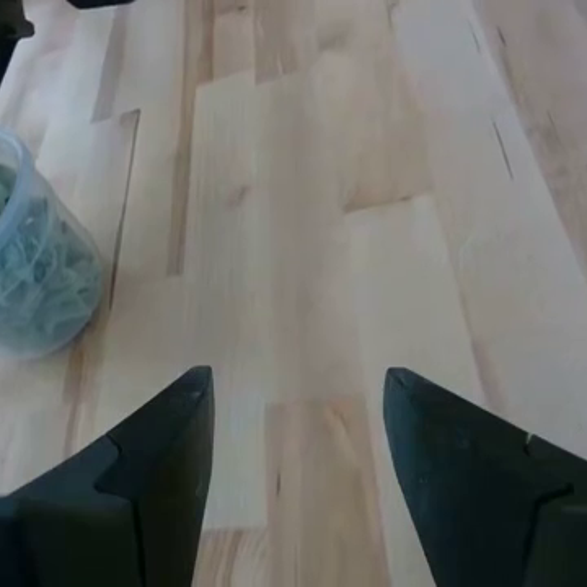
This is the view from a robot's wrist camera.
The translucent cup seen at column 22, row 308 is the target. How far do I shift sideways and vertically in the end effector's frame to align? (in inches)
left 4.7 / down 1.3

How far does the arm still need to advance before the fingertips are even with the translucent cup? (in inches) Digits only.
5.3

